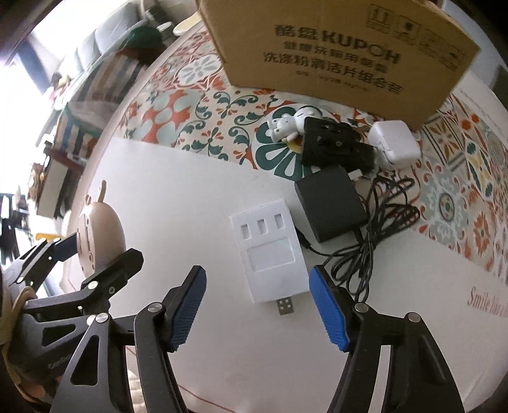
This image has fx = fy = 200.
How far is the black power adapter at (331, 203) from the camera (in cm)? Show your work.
Physical size: about 4.9 cm
Edge pixels: (318, 171), (344, 233)
Size in the image = sqrt((344 - 318)^2 + (233 - 171)^2) = 67 px
Distance = focal length * physical size / size in the image = 200 * 4.9 / 67 = 14.6 cm
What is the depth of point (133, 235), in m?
0.19
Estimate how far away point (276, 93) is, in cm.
19.0
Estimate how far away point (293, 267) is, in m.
0.14
